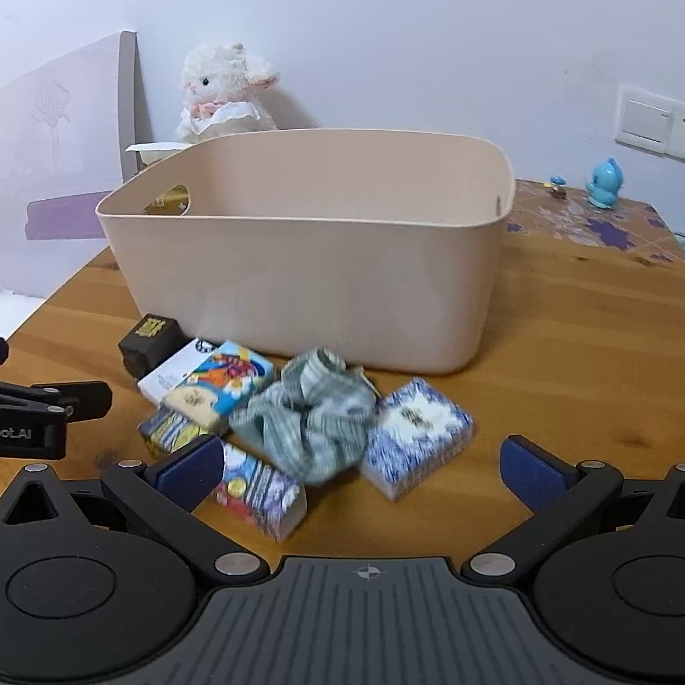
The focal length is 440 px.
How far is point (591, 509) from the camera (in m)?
0.070
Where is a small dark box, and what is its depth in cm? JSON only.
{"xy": [156, 338], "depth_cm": 28.6}
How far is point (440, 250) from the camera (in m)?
0.214
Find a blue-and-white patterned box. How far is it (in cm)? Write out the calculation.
Position in the image: (420, 429)
Edges: (360, 471), (452, 402)
Size in the image = √((452 − 360)² + (471 − 402)²) = 115 px
Physical size ≈ 6.5 cm
Depth = focal length × physical size / size in the image = 440 × 6.5 / 115 = 24.9 cm
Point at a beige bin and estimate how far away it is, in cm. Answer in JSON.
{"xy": [359, 244], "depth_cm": 21.9}
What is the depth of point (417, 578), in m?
0.055
